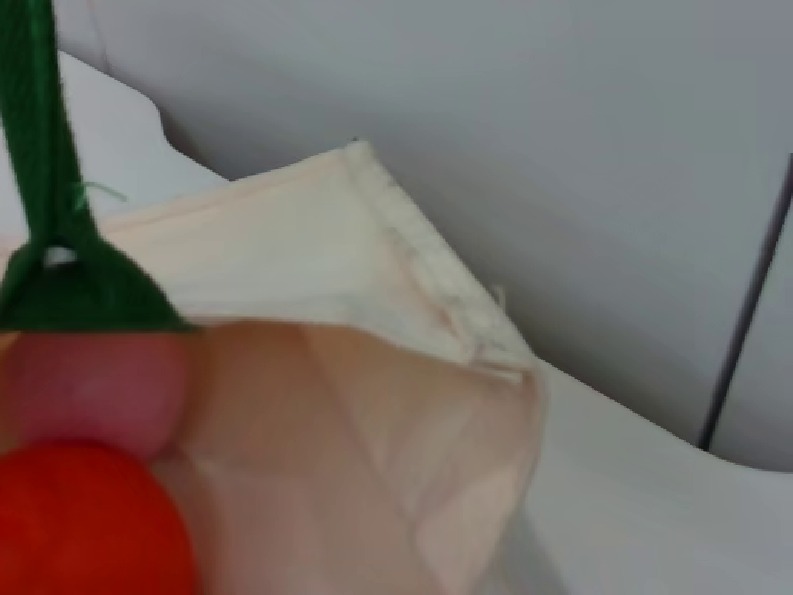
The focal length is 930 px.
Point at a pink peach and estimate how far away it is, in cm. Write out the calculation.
Position in the image: (98, 390)
Endpoints: (5, 396), (186, 396)
Size in the image = 186 - 5 = 181 px
Physical size ~ 6.6 cm
Distance from the camera = focal length * physical size / size in the image = 930 * 6.6 / 181 = 33.9 cm
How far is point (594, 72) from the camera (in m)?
0.316
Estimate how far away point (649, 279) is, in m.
0.343
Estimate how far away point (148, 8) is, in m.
0.498
